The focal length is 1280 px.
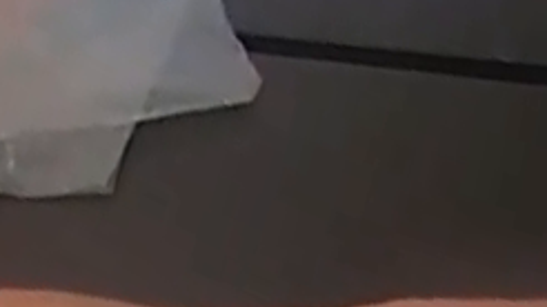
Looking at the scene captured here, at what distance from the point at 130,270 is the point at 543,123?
0.25 metres

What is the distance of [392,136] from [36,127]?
162mm

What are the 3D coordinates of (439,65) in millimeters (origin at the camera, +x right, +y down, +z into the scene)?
(70, -37, 540)

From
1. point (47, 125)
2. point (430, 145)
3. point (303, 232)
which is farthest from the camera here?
point (303, 232)

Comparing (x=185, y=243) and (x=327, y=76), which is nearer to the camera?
(x=327, y=76)

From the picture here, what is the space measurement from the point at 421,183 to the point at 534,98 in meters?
0.09

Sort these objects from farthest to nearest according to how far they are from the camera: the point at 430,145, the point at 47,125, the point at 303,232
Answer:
the point at 303,232
the point at 430,145
the point at 47,125

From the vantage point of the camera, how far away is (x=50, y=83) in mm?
545

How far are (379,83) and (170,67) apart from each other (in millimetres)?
91

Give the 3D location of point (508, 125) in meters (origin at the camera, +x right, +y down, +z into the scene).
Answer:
(0.102, -0.012, 0.555)

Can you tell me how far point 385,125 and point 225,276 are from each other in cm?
14.9

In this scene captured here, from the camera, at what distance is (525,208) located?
0.60 m

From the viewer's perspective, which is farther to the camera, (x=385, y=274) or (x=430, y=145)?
(x=385, y=274)

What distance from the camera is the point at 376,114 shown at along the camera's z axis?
1.887 feet

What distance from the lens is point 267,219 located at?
64.9 cm

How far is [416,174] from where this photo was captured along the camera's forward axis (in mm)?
603

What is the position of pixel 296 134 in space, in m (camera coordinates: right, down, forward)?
(0.011, -0.009, 0.602)

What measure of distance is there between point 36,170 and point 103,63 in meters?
0.07

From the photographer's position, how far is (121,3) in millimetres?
588

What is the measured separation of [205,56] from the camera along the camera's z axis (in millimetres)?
555

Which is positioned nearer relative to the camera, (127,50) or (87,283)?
(127,50)

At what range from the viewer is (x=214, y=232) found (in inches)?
26.15

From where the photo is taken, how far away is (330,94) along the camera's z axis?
57.3 cm
